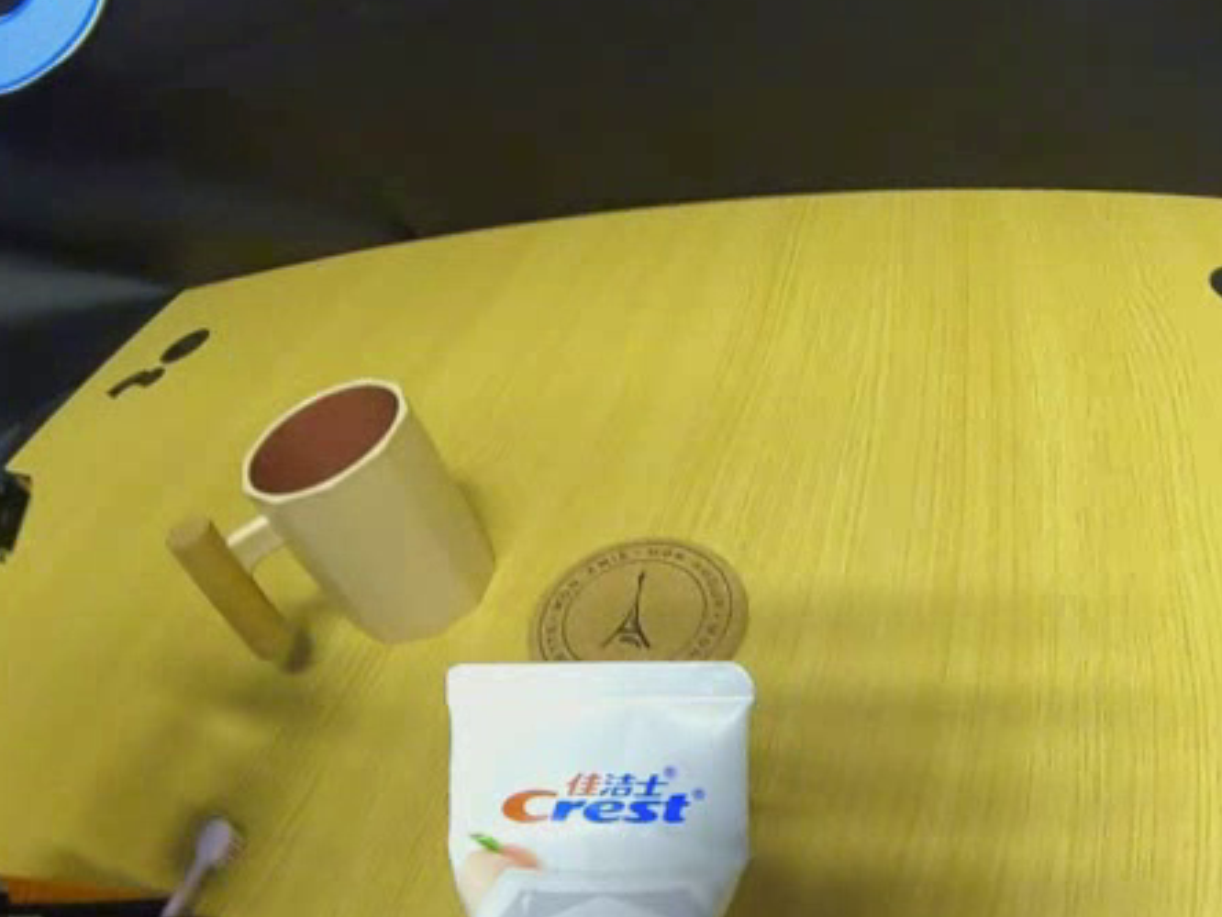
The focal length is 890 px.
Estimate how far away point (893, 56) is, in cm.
43.0
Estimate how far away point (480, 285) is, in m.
0.628
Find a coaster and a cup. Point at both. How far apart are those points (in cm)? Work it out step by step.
Coaster: pixel (639, 607), depth ≈ 35.4 cm
Cup: pixel (367, 508), depth ≈ 33.9 cm
Offset in the image plane ≈ 11.6 cm
Depth offset = 35.4 − 33.9 = 1.5 cm
Total distance = √(offset in the image plane² + depth offset²) = √(11.6² + 1.5²) = 11.7 cm
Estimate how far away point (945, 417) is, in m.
0.371
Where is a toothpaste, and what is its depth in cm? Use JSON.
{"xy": [595, 882], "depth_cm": 13.0}
